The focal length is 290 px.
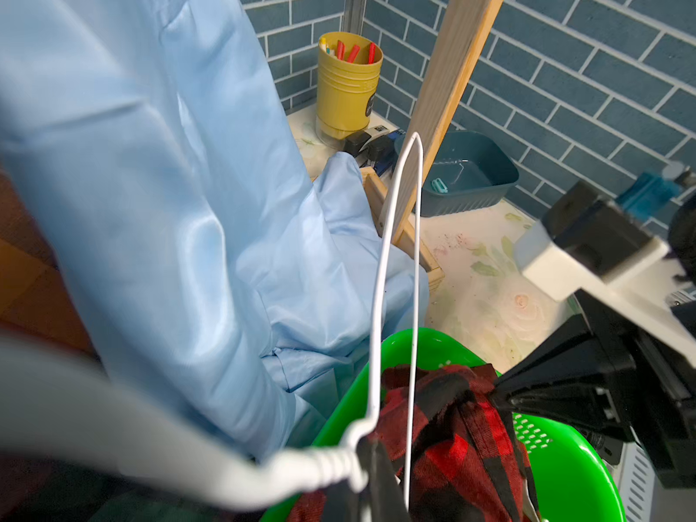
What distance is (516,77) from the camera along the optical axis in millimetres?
561

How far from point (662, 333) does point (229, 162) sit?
24.9 cm

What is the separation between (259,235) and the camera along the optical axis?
25.3 cm

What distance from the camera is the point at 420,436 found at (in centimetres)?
21.9

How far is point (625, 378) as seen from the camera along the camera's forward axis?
143 mm

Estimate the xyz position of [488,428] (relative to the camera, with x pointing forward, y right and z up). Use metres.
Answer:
(0.195, 0.099, -0.111)

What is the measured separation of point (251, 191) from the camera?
23.2cm

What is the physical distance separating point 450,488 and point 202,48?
0.294 meters

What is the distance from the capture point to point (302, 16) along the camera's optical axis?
2.004ft

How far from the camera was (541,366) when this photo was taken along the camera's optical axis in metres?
0.175

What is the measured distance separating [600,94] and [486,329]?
0.428 metres

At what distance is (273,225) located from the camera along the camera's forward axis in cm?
26.9

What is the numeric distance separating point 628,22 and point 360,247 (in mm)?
509

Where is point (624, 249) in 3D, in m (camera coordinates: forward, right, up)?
(0.107, 0.107, 0.004)

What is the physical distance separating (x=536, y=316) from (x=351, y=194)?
1.207 ft

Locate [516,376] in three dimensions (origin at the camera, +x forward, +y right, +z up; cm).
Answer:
(18.6, 11.4, -7.3)

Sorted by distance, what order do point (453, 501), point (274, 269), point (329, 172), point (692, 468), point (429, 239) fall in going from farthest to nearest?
point (429, 239) > point (329, 172) > point (274, 269) > point (453, 501) > point (692, 468)

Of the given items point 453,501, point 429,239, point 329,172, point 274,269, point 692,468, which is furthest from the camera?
point 429,239

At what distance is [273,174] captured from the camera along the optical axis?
0.822ft

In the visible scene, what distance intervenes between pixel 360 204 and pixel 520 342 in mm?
327

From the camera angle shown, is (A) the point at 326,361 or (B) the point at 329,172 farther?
(B) the point at 329,172

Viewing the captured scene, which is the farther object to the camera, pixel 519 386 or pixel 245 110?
pixel 245 110
